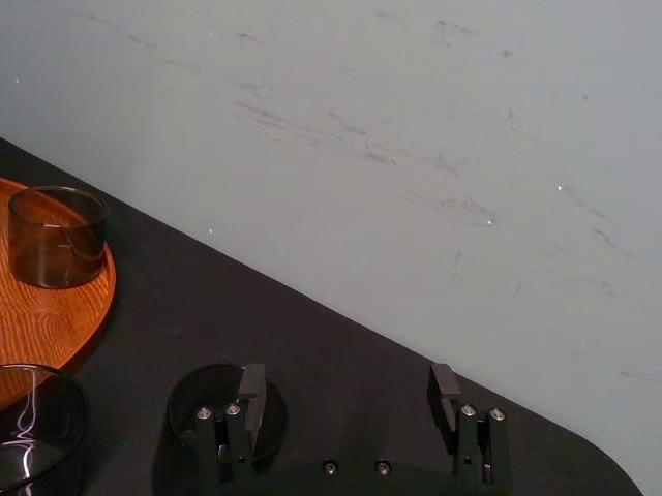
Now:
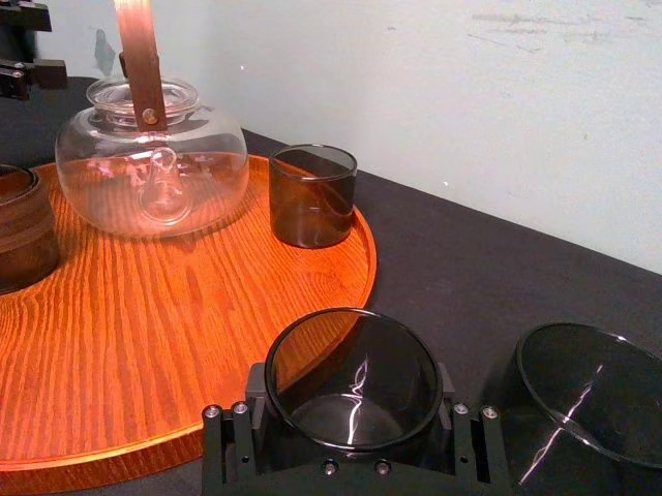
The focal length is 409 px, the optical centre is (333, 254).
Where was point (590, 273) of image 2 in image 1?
[303, 318]
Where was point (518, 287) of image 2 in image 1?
[241, 330]
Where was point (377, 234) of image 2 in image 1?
[127, 275]
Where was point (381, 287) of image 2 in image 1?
[114, 328]
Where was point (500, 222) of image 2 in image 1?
[248, 271]
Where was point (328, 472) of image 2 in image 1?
out of view
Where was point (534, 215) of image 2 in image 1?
[276, 267]
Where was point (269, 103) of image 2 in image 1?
[45, 124]
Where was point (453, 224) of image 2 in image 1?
[206, 270]
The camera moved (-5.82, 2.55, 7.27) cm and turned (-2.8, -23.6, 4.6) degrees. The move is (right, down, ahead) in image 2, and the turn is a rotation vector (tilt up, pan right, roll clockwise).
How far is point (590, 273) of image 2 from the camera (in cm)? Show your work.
In image 1: (303, 318)
Lens distortion: small
With the camera's turn undone = (303, 318) rotated by (2.8, 23.6, -4.6) degrees = (481, 296)
Parallax in x = 481 - 590 = -109 px
Pixels from centre = 481 - 333 = 148 px
Depth = (focal length * move right - pixels from centre * move ahead) / parallax = (409 * (-5.82) - 148 * 7.27) / (-109) = (-2380.38 - 1075.96) / (-109) = -3456.34 / (-109) = 31.7 cm
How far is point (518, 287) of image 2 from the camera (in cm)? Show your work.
In image 1: (241, 330)
Lens distortion: small
With the camera's turn undone = (241, 330) rotated by (2.8, 23.6, -4.6) degrees = (417, 309)
Parallax in x = 417 - 518 = -101 px
Pixels from centre = 417 - 333 = 84 px
Depth = (focal length * move right - pixels from centre * move ahead) / parallax = (409 * (-5.82) - 84 * 7.27) / (-101) = (-2380.38 - 610.68) / (-101) = -2991.06 / (-101) = 29.6 cm
